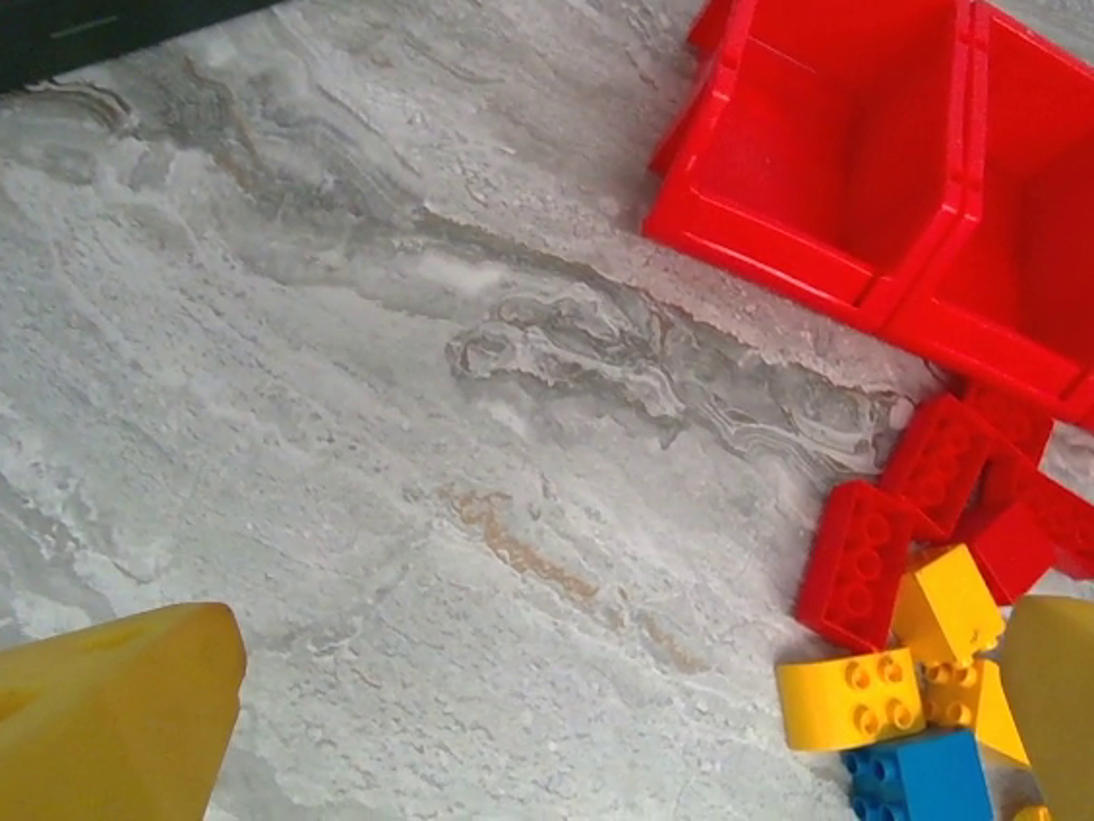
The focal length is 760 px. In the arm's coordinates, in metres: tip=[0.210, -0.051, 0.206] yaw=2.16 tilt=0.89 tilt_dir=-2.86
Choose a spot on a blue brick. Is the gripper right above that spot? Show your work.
Blue brick: pixel (922, 777)
Spot straight below the gripper: (419, 656)
Gap right in the image ~ 0.185 m
Gap up in the image ~ -0.042 m
Image right, in the arm's axes = (cos(yaw), sin(yaw)) = (cos(2.16), sin(2.16)) = (-0.556, 0.831)
Image up, in the arm's axes = (-sin(yaw), cos(yaw)) = (-0.831, -0.556)
Move = gap right * image right + gap up * image up = 0.185 * (-0.556, 0.831) + (-0.042) * (-0.831, -0.556) = (-0.068, 0.177) m
Target = tip + move = (0.210, -0.051) + (-0.068, 0.177) = (0.142, 0.126) m
Distance to move = sqrt((-0.068)**2 + 0.177**2) = 0.190 m
Lined up (within 0.02 m)? 0.190 >= 0.02, so no
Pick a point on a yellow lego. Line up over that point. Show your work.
Yellow lego: pixel (850, 703)
Spot straight below the gripper: (419, 656)
Gap right in the image ~ 0.164 m
Gap up in the image ~ -0.017 m
Image right, in the arm's axes = (cos(yaw), sin(yaw)) = (cos(2.16), sin(2.16)) = (-0.556, 0.831)
Image up, in the arm's axes = (-sin(yaw), cos(yaw)) = (-0.831, -0.556)
Move = gap right * image right + gap up * image up = 0.164 * (-0.556, 0.831) + (-0.017) * (-0.831, -0.556) = (-0.077, 0.146) m
Target = tip + move = (0.210, -0.051) + (-0.077, 0.146) = (0.133, 0.095) m
Distance to move = sqrt((-0.077)**2 + 0.146**2) = 0.165 m
Lined up before moving (within 0.02 m)? 0.165 >= 0.02, so no
